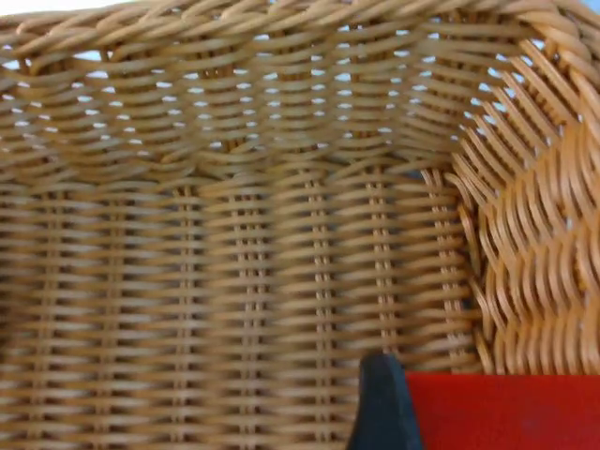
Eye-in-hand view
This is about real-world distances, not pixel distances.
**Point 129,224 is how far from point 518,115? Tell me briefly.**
5.3 in or so.

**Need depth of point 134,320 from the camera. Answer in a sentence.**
I'd estimate 7.8 in.

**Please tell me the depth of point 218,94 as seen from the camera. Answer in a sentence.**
I'd say 7.1 in.

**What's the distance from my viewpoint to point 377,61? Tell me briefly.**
6.7 in, roughly.

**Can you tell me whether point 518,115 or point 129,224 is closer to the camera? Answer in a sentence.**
It looks like point 518,115 is nearer.

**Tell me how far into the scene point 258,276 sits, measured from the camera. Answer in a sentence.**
The depth is 7.8 in.

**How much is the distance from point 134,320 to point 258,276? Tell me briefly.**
Approximately 1.8 in.

